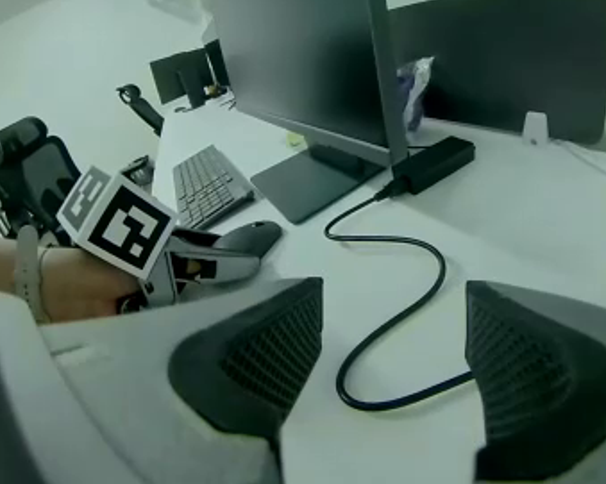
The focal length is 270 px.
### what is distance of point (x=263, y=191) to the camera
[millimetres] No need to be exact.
481 millimeters

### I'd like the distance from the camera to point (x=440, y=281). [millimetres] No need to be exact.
228 millimeters

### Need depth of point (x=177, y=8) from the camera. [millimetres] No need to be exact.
2412 millimeters

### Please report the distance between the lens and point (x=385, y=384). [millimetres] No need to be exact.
198 millimeters

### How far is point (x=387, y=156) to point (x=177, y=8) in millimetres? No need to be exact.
3716 millimeters

